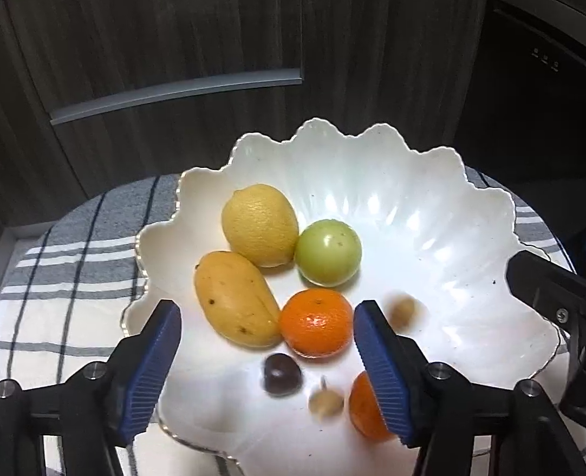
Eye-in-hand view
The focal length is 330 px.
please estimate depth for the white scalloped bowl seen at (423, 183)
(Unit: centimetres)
Approx. 27.4 centimetres
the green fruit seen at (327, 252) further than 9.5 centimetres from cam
Yes
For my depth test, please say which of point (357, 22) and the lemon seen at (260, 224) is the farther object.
Point (357, 22)
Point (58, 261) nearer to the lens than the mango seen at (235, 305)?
No
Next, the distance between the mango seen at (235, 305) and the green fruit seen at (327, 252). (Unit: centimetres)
Approx. 7.0 centimetres
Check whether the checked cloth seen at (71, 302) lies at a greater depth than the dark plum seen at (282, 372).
Yes
